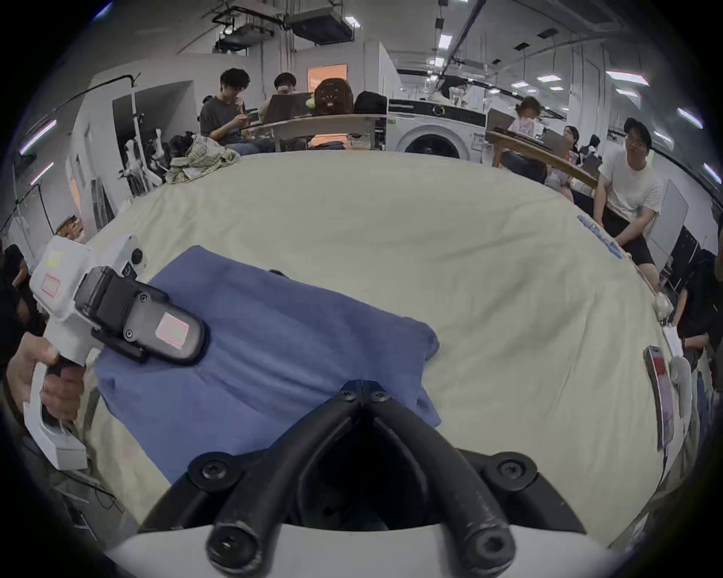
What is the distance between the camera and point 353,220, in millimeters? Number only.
271
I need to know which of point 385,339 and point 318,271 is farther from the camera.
point 318,271
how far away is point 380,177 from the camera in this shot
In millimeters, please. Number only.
420
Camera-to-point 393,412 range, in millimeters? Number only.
75
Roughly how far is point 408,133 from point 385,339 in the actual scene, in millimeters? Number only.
1310
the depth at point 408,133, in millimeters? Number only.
1012
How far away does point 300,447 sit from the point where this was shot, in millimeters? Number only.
55
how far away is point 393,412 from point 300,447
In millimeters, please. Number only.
38
